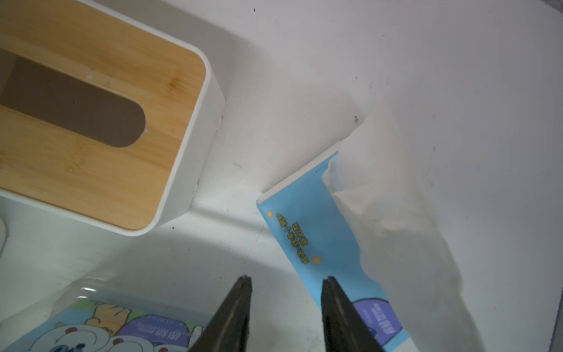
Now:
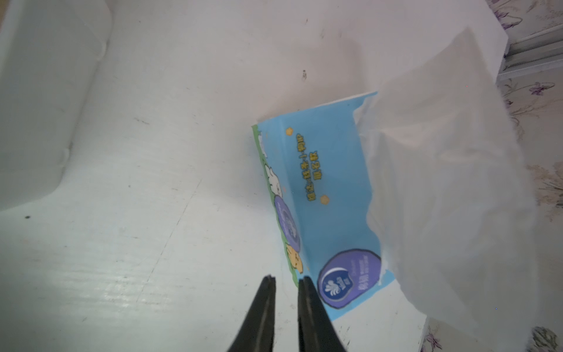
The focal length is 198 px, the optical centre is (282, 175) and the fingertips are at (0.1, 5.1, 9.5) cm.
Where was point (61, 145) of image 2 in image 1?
[194, 182]
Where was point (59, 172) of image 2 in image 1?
[191, 199]
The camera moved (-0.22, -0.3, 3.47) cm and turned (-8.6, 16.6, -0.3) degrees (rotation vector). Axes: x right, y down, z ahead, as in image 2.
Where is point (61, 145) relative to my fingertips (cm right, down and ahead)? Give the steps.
Match in image 1: (194, 182)
Lens distortion: small
With the camera's turn undone = (194, 182) rotated by (8.6, -16.6, 0.3) degrees = (111, 150)
Parallax in x = 111 - 61 = 50 px
Pixels from centre = 111 - 282 = -171 px
Depth = (focal length · move right - pixels from centre · move ahead) / parallax = (198 · (-0.22) - (-171) · 3.47) / 50 = (-43.56 - (-593.37)) / 50 = 549.81 / 50 = 11.0 cm
Right of the camera ≈ -12.4 cm
Down from the camera ≈ -1.5 cm
Offset = (right, down, depth) - fingertips = (-12.4, -1.5, 11.0) - (0.1, 5.1, 9.5) = (-12.5, -6.6, 1.5) cm
If I closed now, would that point be between the fingertips? no
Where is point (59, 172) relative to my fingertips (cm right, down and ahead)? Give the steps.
Match in image 1: (191, 199)
Lens distortion: small
With the camera's turn undone = (191, 199) rotated by (8.6, -16.6, 0.3) degrees = (109, 170)
Parallax in x = 109 - 59 = 50 px
Pixels from centre = 109 - 282 = -173 px
Depth = (focal length · move right - pixels from centre · move ahead) / parallax = (198 · (-0.22) - (-173) · 3.47) / 50 = (-43.56 - (-600.31)) / 50 = 556.75 / 50 = 11.1 cm
Right of the camera = (x - centre x) · depth / focal length = (59 - 282) · 11.1 / 198 = -12.5 cm
Down from the camera = (y - centre y) · depth / focal length = (172 - 175) · 11.1 / 198 = -0.2 cm
Offset = (right, down, depth) - fingertips = (-12.5, -0.2, 11.1) - (0.1, 5.1, 9.5) = (-12.6, -5.3, 1.6) cm
If I closed now, would that point be between the fingertips? no
